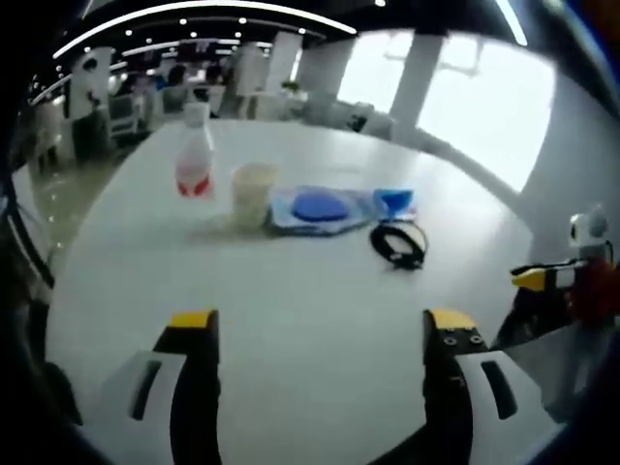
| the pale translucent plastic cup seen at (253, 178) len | 9 centimeters |
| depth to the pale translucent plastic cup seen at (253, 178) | 26 centimeters |
